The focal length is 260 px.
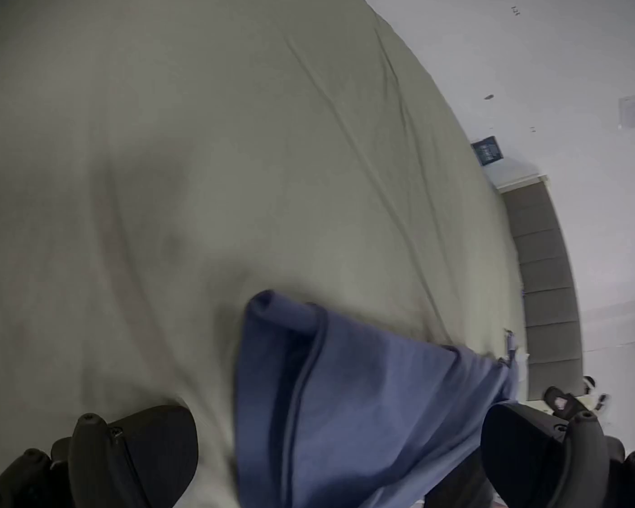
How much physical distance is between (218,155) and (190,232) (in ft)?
0.151

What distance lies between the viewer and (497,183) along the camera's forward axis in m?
1.281

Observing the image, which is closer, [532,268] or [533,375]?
[533,375]

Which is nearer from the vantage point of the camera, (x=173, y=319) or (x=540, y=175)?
(x=173, y=319)

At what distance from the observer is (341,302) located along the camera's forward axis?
0.165 meters

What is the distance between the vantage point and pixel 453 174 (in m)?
0.471

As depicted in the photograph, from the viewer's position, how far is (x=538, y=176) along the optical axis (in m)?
1.057

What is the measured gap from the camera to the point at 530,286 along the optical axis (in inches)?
35.25

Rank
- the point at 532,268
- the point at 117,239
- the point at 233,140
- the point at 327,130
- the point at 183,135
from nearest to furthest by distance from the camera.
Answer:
1. the point at 117,239
2. the point at 183,135
3. the point at 233,140
4. the point at 327,130
5. the point at 532,268

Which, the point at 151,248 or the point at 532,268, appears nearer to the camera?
the point at 151,248

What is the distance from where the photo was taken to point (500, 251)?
0.708 metres

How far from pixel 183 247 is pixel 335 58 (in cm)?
27.0

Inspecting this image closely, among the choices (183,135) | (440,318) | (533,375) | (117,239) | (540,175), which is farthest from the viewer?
(540,175)

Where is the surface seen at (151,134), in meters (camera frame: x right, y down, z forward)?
(-0.082, -0.060, 0.102)

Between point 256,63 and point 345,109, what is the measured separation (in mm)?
98

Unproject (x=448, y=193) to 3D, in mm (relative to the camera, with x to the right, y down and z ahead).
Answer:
(222, -109, 399)

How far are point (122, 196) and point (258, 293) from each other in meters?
0.079

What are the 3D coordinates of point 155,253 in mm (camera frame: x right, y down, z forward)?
(-69, -2, 96)

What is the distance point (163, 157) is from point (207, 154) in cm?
2.4

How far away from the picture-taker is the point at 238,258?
0.403ft

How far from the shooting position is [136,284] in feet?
0.289

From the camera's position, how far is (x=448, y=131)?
575 millimetres

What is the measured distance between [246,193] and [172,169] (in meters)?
0.042
